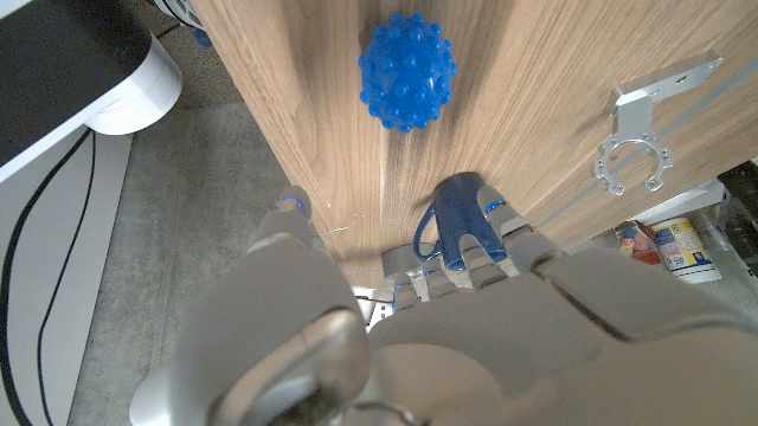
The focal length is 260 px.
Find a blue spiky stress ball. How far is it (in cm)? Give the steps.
Location: (409, 71)
Edges: (366, 52), (451, 96)
Apparent size = √((451 − 366)² + (96 − 52)²) = 96 px
True size ≈ 5.7 cm
Depth = focal length × true size / apparent size = 260 × 5.7 / 96 = 15.4 cm
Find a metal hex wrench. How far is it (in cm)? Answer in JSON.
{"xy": [640, 141], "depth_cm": 24.9}
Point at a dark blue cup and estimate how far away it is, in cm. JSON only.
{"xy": [453, 223], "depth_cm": 32.3}
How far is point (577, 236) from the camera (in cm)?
72.3
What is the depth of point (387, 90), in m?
0.15
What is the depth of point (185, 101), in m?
1.22
